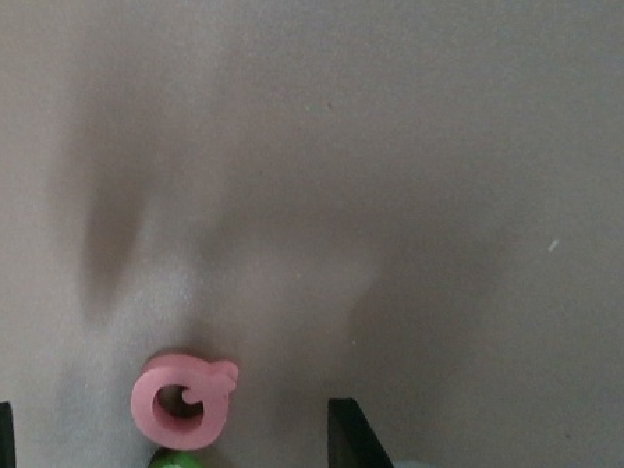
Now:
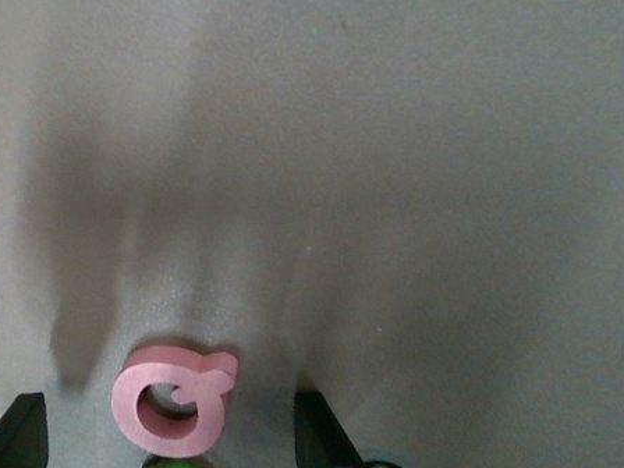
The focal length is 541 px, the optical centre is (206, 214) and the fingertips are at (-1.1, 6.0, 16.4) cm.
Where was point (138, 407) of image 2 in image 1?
[153, 405]
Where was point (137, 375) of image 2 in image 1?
[154, 378]
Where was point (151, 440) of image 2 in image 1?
[162, 435]
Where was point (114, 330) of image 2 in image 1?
[136, 339]
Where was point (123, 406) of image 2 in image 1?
[140, 404]
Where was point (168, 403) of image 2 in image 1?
[179, 402]
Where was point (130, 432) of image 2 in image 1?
[145, 427]
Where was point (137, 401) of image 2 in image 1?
[153, 400]
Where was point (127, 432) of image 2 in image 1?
[142, 427]
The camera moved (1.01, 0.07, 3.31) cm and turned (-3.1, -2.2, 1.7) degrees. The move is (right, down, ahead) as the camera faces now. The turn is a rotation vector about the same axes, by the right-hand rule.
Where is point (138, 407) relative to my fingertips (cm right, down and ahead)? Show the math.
Match in image 1: (153, 405)
Lens distortion: small
Without the rotation = (153, 405) rotated by (3.1, 2.2, -1.7) degrees = (180, 373)
Disparity in x = 180 − 138 = 42 px
Pixels from centre = 180 − 206 = -26 px
Depth = (focal length × move right − pixels from centre × move ahead) / disparity = (541 × 1.01 − (-26) × 3.31) / 42 = (546.41 − (-86.06)) / 42 = 632.47 / 42 = 15.1 cm
Right of the camera = (x − centre x) × depth / focal length = (138 − 206) × 15.1 / 541 = -1.9 cm
Down from the camera = (y − centre y) × depth / focal length = (407 − 214) × 15.1 / 541 = 5.4 cm
Offset = (right, down, depth) − fingertips = (-1.9, 5.4, 15.1) − (-1.1, 6.0, 16.4) = (-0.8, -0.6, -1.3) cm
Would the fingertips close on that exact spot? yes
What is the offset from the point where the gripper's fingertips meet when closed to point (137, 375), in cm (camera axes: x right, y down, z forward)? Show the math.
Match in image 1: (154, 378)
Lens distortion: small
Without the rotation = (154, 378) rotated by (3.1, 2.2, -1.7) degrees = (180, 347)
Disparity in x = 180 − 137 = 43 px
Pixels from centre = 180 − 206 = -26 px
Depth = (focal length × move right − pixels from centre × move ahead) / disparity = (541 × 1.01 − (-26) × 3.31) / 43 = (546.41 − (-86.06)) / 43 = 632.47 / 43 = 14.7 cm
Right of the camera = (x − centre x) × depth / focal length = (137 − 206) × 14.7 / 541 = -1.9 cm
Down from the camera = (y − centre y) × depth / focal length = (375 − 214) × 14.7 / 541 = 4.4 cm
Offset = (right, down, depth) − fingertips = (-1.9, 4.4, 14.7) − (-1.1, 6.0, 16.4) = (-0.8, -1.6, -1.7) cm
Would the fingertips close on that exact spot? maybe
